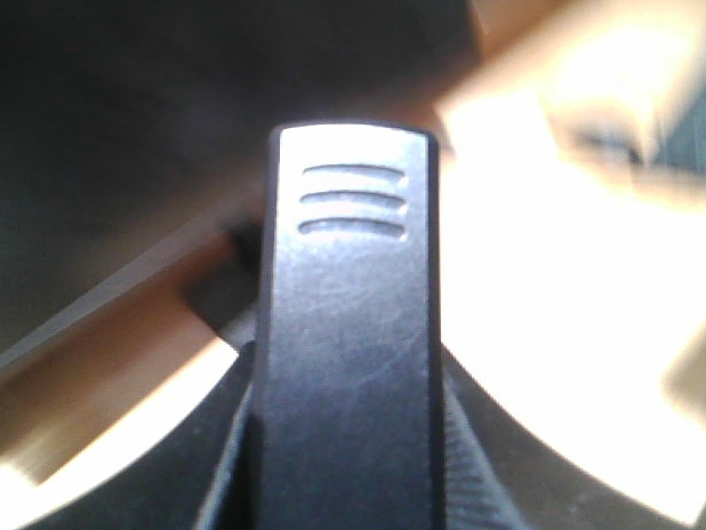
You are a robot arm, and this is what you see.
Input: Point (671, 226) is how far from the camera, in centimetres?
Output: 52.9 centimetres.
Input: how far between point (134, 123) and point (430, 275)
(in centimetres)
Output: 32.3 centimetres.
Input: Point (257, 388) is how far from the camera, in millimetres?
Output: 82 millimetres.
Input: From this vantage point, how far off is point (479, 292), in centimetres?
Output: 52.0 centimetres.
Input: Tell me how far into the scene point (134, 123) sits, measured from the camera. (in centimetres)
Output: 35.8 centimetres.
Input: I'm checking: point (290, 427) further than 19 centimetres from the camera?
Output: No.
